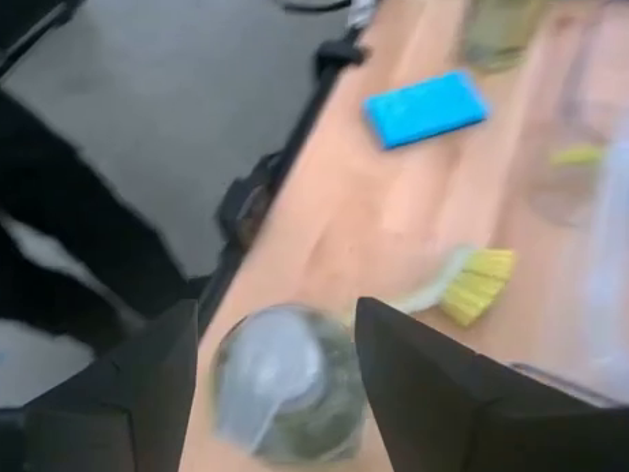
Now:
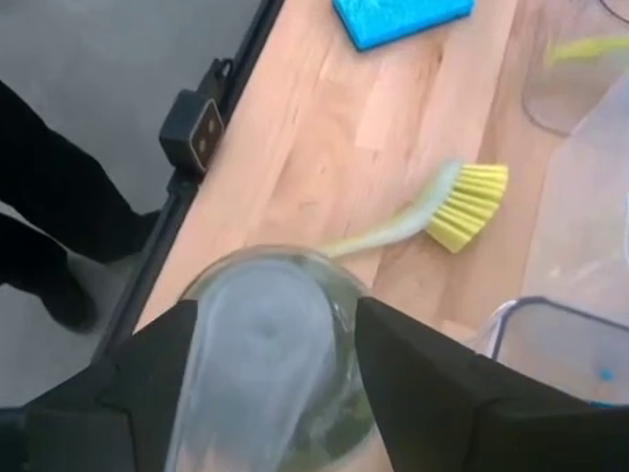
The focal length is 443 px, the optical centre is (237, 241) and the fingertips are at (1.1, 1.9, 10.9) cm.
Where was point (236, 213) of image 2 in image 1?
[275, 282]
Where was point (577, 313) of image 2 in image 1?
[552, 377]
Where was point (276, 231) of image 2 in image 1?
[308, 299]
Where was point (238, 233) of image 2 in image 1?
[275, 300]
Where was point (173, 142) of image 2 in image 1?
[225, 220]
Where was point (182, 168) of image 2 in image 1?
[231, 242]
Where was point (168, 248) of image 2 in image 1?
[214, 309]
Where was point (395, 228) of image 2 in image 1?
[413, 301]
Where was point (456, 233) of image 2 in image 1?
[465, 309]
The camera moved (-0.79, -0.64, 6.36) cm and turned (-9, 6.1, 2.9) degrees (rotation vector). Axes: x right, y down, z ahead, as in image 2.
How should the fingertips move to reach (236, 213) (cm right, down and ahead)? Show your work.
Match in image 1: (275, 282)
Lens distortion: small
Without the rotation = (275, 282) rotated by (9, -6.1, -2.9) degrees = (228, 211)
Shift in x = 228 - 236 = -8 px, too small to triangulate
Estimated depth ≈ 34.6 cm
Right of the camera = (x - centre x) × depth / focal length = (236 - 237) × 34.6 / 443 = -0.1 cm
Down from the camera = (y - centre y) × depth / focal length = (213 - 241) × 34.6 / 443 = -2.2 cm
From the fingertips = (right, down, depth) - fingertips = (-0.1, -2.2, 34.6) - (1.1, 1.9, 10.9) = (-1.2, -4.1, 23.7) cm
Between the fingers? no
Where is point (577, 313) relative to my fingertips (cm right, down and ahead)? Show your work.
Match in image 1: (552, 377)
Lens distortion: small
Without the rotation = (552, 377) rotated by (9, -6.1, -2.9) degrees = (482, 284)
Shift in x = 482 - 577 = -95 px
Pixels from centre = 482 - 237 = 245 px
Depth = (focal length × move right - pixels from centre × move ahead) / shift = (443 × (-0.79) - 245 × 6.36) / (-95) = (-349.97 - 1558.2) / (-95) = -1908.17 / (-95) = 20.1 cm
Right of the camera ≈ 15.6 cm
Down from the camera ≈ 3.3 cm
From the fingertips = (right, down, depth) - fingertips = (15.6, 3.3, 20.1) - (1.1, 1.9, 10.9) = (14.5, 1.4, 9.2) cm
Between the fingers? no
